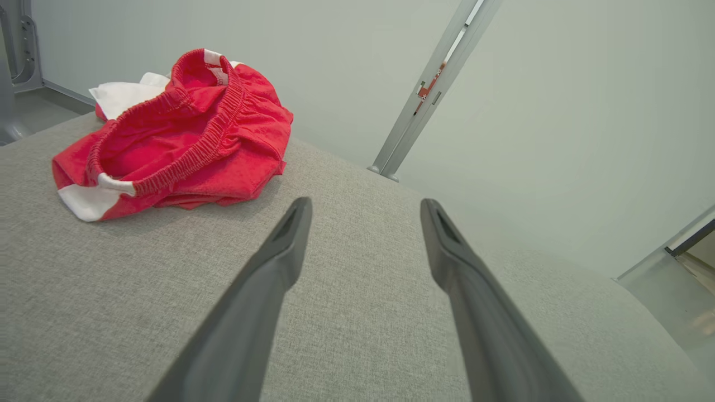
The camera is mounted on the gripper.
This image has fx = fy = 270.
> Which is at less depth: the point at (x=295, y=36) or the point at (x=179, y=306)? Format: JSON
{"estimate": "point at (x=179, y=306)"}
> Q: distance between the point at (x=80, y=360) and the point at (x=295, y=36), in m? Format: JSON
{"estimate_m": 0.679}
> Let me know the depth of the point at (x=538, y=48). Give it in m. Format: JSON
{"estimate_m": 0.615}
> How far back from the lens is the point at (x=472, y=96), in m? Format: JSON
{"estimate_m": 0.680}
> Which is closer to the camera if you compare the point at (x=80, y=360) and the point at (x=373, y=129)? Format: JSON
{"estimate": "point at (x=80, y=360)"}
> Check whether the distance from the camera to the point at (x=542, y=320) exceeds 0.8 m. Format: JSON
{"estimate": false}
